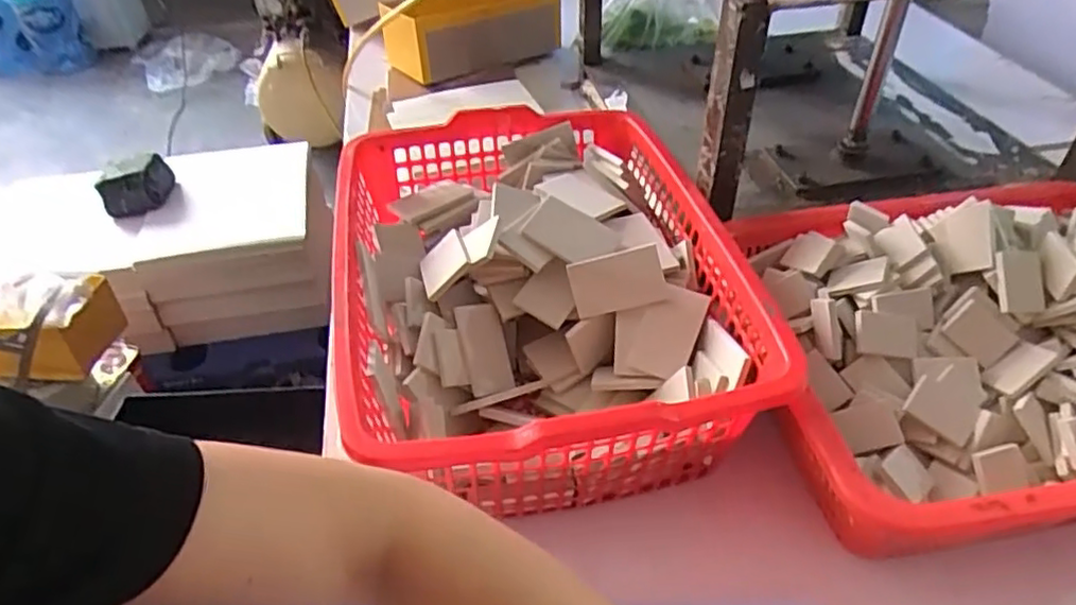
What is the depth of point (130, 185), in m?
1.525
